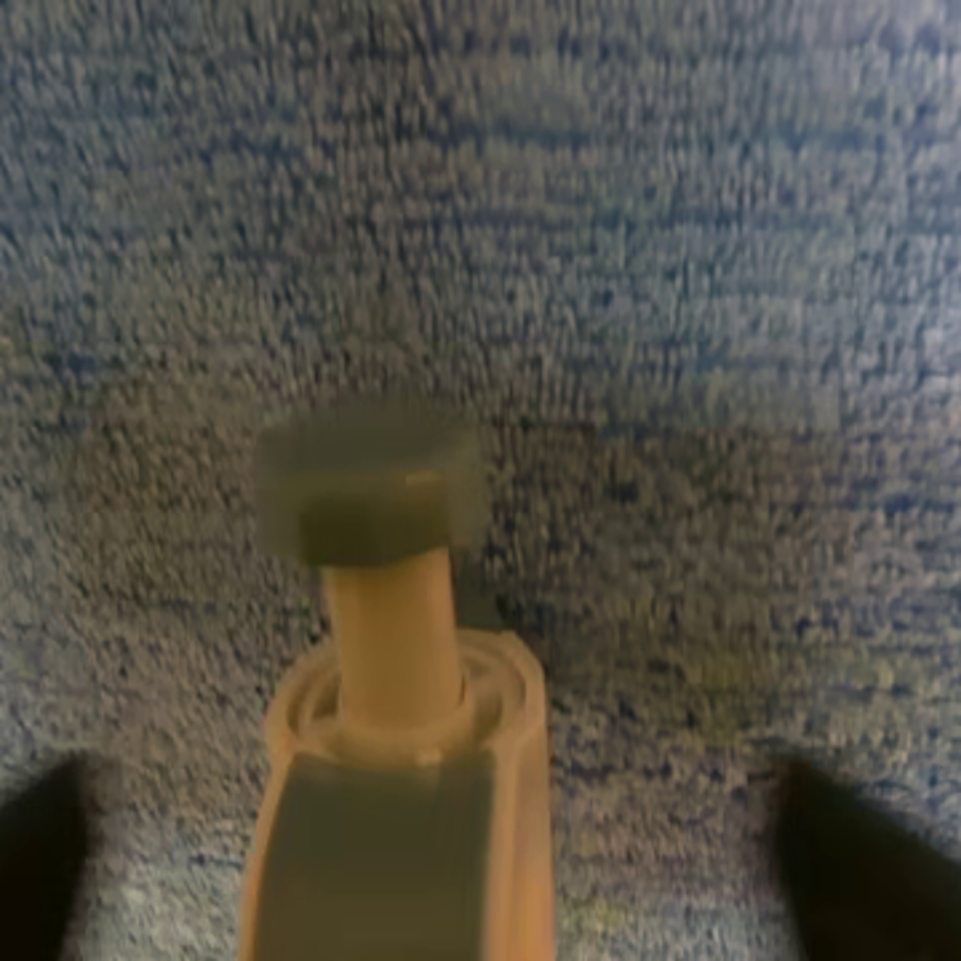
Input: How far to the left or right of where the gripper is pointing is the pipette at (x=385, y=615)?
Output: left: 0.3 cm
